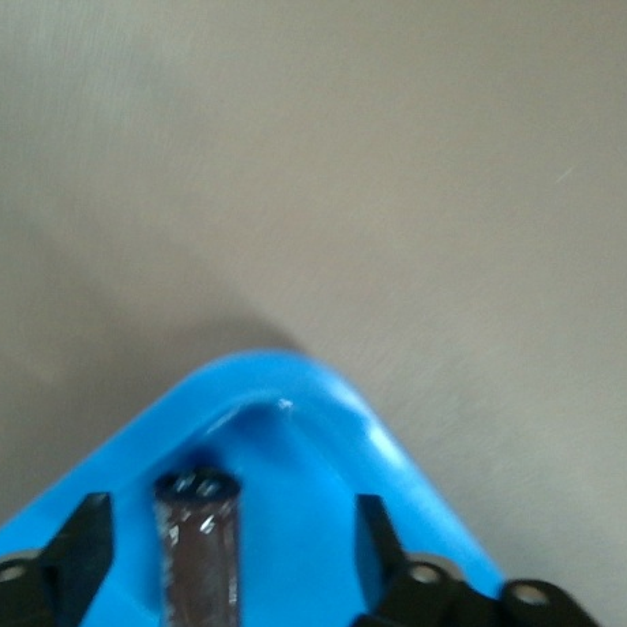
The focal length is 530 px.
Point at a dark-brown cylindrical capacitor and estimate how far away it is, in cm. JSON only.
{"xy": [196, 500], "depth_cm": 16.1}
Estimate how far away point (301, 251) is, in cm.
17.8
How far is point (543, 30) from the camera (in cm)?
17.2
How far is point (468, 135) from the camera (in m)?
0.176
